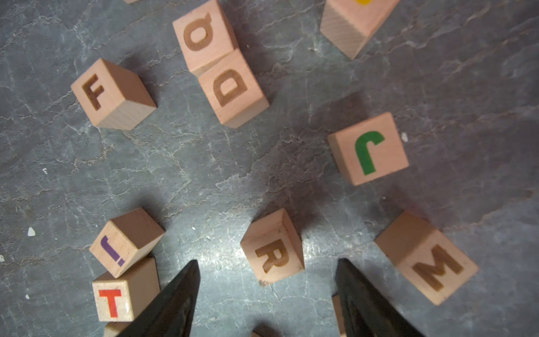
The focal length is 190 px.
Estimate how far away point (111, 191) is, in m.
0.161
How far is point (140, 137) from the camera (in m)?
0.153
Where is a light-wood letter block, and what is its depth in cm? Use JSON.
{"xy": [429, 260], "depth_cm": 10.2}
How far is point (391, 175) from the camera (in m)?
0.128
